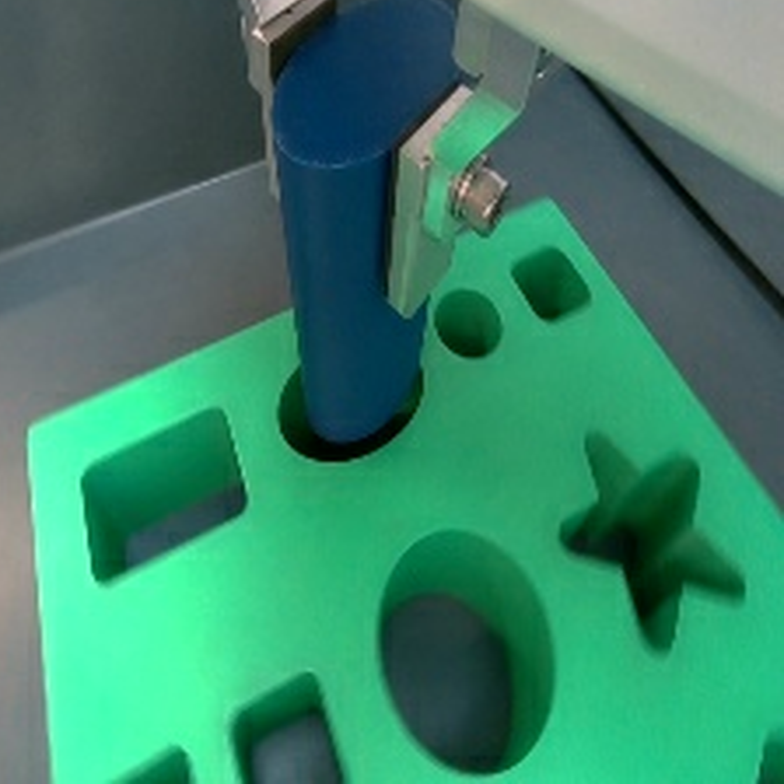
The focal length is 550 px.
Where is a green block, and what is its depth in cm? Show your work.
Location: (554, 474)
Opposite edges: (33, 493), (761, 493)
Size in the image = 761 - 33 = 728 px
True size ~ 24.8 cm
Distance = focal length * true size / size in the image = 550 * 24.8 / 728 = 18.7 cm
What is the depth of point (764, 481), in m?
0.24
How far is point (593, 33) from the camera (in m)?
0.07
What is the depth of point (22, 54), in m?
0.26
